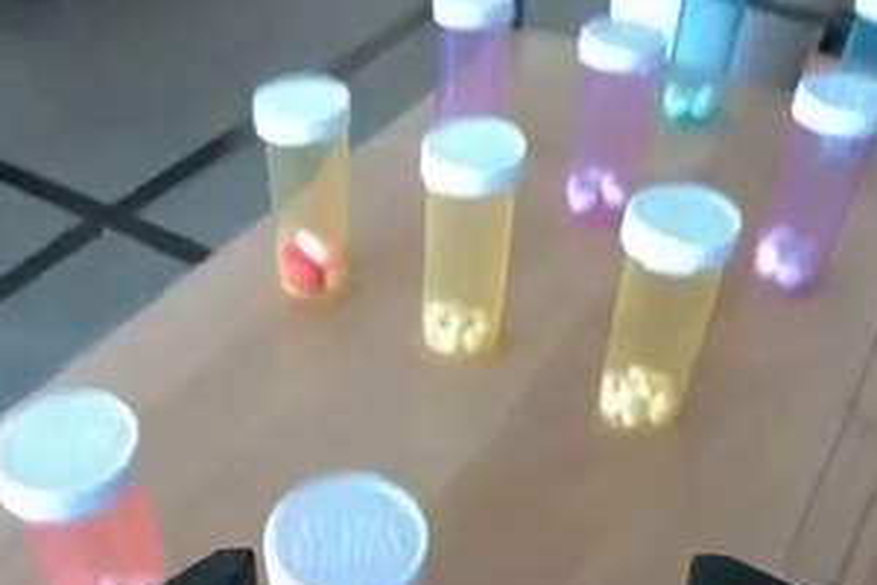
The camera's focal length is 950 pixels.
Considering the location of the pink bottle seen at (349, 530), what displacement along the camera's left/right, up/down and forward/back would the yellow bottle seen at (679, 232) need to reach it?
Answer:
Left: 72 mm, then down: 62 mm, then back: 65 mm.
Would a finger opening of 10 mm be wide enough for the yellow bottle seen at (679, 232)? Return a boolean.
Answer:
False
